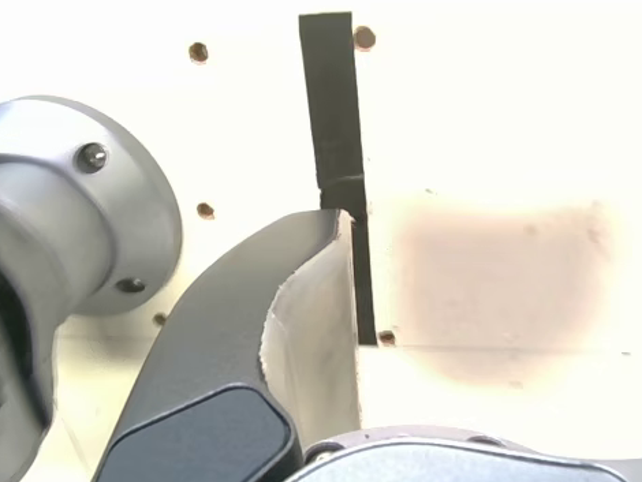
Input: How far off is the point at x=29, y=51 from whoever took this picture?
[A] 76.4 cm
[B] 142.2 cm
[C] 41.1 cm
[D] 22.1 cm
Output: D
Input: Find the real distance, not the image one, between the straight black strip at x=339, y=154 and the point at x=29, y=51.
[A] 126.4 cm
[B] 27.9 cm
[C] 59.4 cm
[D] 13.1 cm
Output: D
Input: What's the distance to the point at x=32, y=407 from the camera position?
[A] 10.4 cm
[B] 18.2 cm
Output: B
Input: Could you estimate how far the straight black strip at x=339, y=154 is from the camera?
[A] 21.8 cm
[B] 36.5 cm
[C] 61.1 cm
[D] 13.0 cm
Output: A
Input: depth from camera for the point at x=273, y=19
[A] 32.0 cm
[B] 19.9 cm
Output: B
